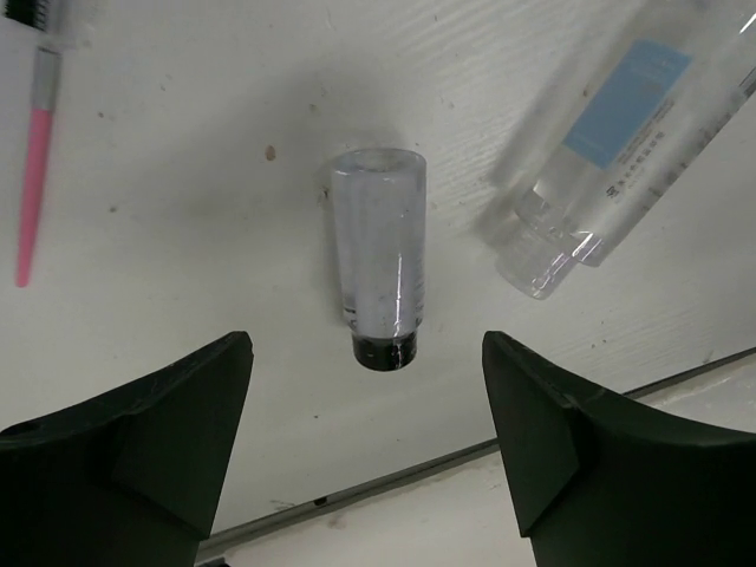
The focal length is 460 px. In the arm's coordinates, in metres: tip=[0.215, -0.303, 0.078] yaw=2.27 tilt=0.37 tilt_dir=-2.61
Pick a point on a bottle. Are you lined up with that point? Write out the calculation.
Bottle: at (676, 77)
Going straight down, the gripper lands at: (360, 281)
Gap right in the image: about 0.099 m
Gap up in the image: about 0.075 m
Image right, in the arm's axes = (cos(yaw), sin(yaw)) = (cos(2.27), sin(2.27)) = (-0.644, 0.765)
Image up, in the arm's axes = (-sin(yaw), cos(yaw)) = (-0.765, -0.644)
Move = gap right * image right + gap up * image up = 0.099 * (-0.644, 0.765) + 0.075 * (-0.765, -0.644) = (-0.121, 0.027) m
New position = tip + move = (0.215, -0.303) + (-0.121, 0.027) = (0.094, -0.276) m
Distance to move = sqrt((-0.121)^2 + 0.027^2) = 0.124 m
Lined up (within 0.02 m)? 0.124 >= 0.02, so no
